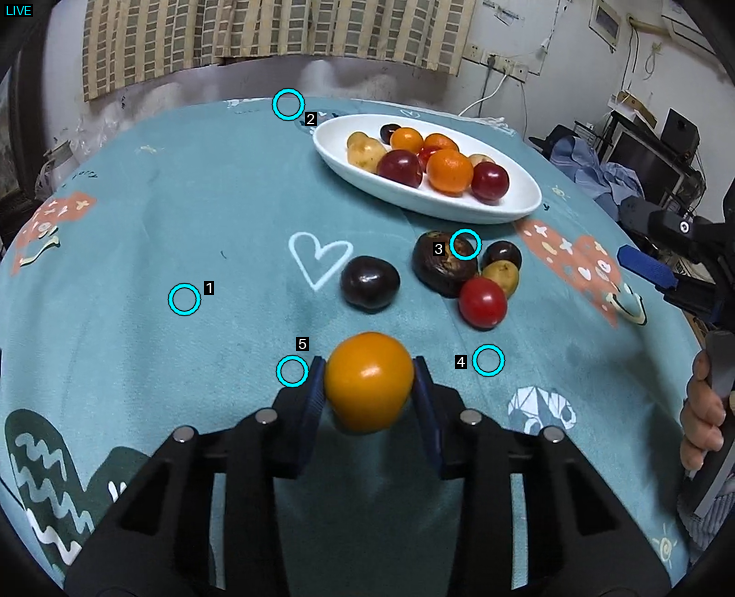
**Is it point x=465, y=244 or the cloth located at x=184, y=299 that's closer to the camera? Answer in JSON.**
{"value": "cloth located at x=184, y=299"}

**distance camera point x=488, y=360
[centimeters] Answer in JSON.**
{"value_cm": 14.4}

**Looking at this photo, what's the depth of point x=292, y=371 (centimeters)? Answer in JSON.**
{"value_cm": 12.5}

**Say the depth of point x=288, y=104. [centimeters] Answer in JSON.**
{"value_cm": 42.6}

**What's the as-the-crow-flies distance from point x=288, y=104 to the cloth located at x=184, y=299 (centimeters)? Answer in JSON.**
{"value_cm": 45.8}

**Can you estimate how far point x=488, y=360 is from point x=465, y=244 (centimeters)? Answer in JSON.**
{"value_cm": 7.5}

